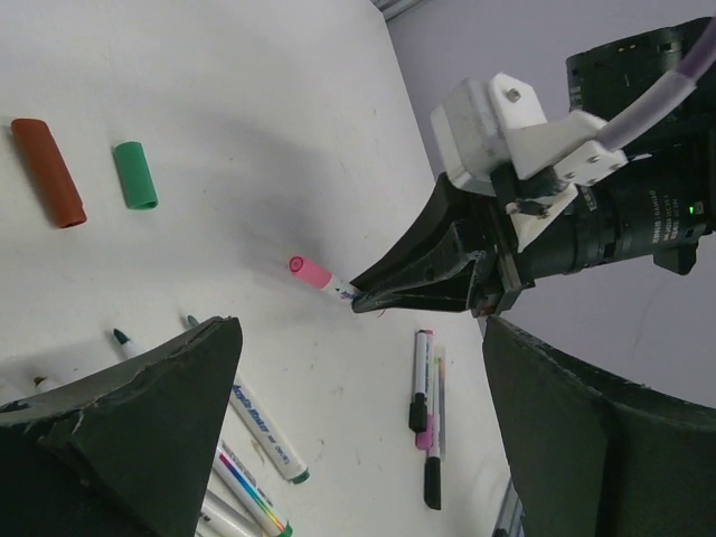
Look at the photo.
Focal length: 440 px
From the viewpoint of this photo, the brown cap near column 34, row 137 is 16.5 cm away.
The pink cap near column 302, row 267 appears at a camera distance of 25.0 cm.
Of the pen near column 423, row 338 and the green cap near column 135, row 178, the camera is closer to the green cap.
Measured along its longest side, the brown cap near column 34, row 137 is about 4.3 cm.
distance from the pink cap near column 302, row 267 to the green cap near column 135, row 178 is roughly 9.5 cm
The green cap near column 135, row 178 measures 1.3 cm across.
